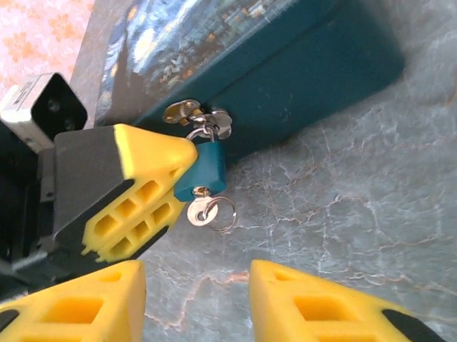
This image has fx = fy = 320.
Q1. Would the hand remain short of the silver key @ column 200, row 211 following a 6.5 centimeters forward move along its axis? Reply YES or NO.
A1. YES

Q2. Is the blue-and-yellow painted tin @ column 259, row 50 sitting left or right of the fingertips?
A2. right

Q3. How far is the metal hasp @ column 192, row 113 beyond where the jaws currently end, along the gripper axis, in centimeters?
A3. around 8.0 centimeters

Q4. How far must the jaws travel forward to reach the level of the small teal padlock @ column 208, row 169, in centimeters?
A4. around 5.9 centimeters

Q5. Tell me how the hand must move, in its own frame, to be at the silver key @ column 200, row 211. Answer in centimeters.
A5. right: 0.2 centimeters / down: 6.8 centimeters / forward: 12.5 centimeters

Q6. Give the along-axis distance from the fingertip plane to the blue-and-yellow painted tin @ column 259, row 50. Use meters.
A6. around 0.064 meters

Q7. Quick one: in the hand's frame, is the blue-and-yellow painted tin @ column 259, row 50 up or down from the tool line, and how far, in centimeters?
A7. up: 5.4 centimeters

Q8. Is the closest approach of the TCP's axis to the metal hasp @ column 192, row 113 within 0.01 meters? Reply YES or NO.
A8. NO

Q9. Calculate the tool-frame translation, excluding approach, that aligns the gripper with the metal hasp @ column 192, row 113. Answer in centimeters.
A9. left: 0.3 centimeters / up: 2.2 centimeters

